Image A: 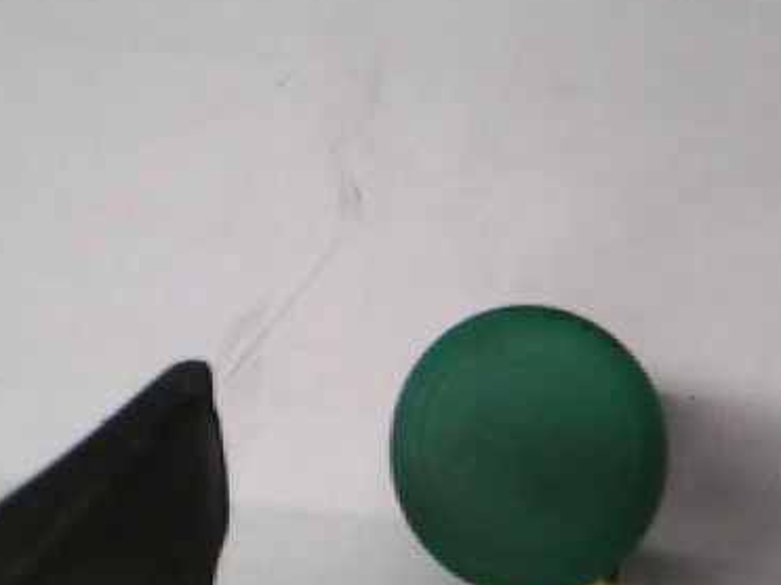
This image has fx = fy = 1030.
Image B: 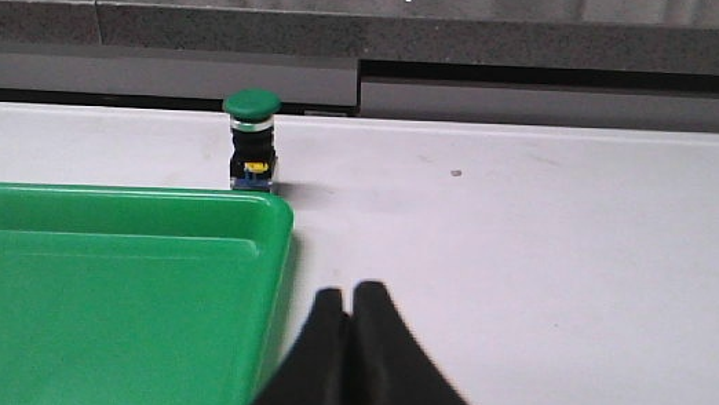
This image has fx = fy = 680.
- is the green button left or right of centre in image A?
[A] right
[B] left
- [A]
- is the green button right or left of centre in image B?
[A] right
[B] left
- [B]
